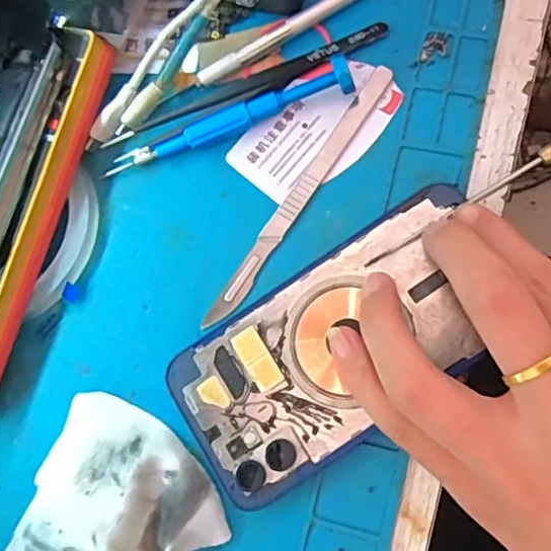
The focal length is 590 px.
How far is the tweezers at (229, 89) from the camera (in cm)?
26.2
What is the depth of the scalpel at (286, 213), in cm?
25.5
